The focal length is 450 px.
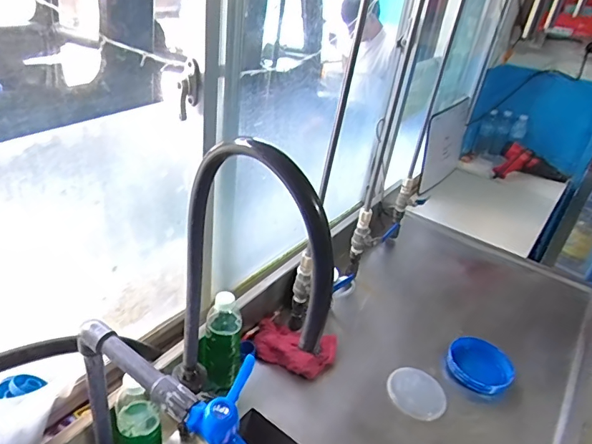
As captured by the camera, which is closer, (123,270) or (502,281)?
(123,270)

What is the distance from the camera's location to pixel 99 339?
0.437 meters

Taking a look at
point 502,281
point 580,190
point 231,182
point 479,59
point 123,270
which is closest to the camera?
point 123,270

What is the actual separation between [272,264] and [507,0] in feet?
4.691

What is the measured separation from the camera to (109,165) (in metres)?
0.662

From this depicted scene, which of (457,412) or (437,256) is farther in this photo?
(437,256)

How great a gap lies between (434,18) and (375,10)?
573 mm

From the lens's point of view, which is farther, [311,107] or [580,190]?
[580,190]

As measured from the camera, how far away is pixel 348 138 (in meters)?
1.227

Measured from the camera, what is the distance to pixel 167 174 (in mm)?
758

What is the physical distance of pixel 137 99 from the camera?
2.109 ft

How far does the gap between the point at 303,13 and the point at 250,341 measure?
2.339 m

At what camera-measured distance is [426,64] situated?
1266 mm

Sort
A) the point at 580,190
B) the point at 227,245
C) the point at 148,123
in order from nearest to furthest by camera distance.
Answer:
the point at 148,123 < the point at 227,245 < the point at 580,190

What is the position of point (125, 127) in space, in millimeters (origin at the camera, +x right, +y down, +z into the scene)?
(-253, -140, 654)

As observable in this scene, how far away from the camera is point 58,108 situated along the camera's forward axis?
55.2 centimetres

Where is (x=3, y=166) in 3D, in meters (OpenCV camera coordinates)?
(-0.357, -0.068, 0.527)

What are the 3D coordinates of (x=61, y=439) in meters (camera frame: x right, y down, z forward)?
(-0.327, 0.303, 0.608)

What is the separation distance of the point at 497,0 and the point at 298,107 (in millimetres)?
1207

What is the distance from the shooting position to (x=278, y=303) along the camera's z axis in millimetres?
999

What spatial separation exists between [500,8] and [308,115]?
3.928 ft

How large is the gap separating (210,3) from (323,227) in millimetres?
407

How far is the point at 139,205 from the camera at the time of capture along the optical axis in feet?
2.459
